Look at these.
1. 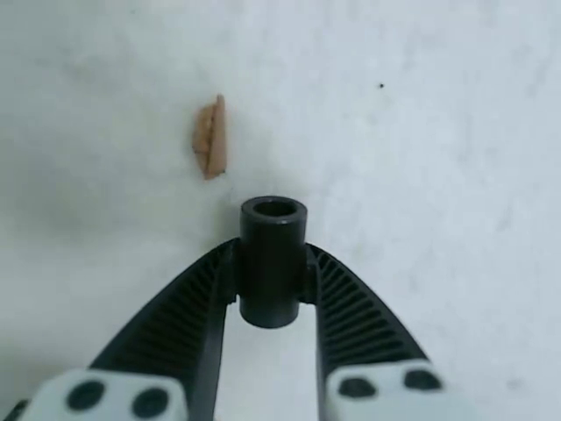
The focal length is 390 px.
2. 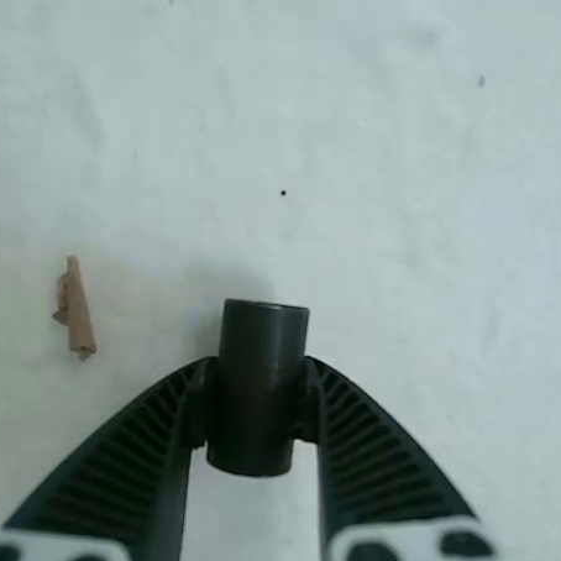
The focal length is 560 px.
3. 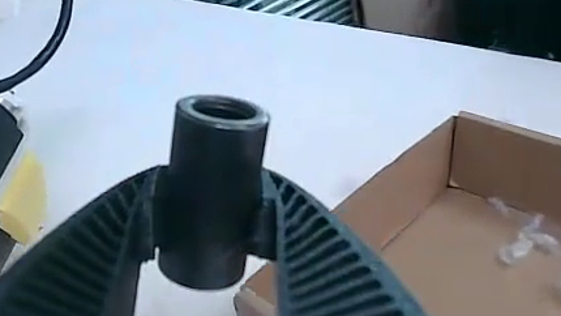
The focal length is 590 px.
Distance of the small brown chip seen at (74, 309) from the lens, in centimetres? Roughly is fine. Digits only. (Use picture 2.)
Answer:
12
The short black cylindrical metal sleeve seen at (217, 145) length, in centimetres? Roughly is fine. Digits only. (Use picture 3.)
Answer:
4
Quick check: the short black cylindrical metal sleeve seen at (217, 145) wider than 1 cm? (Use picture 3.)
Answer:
Yes.
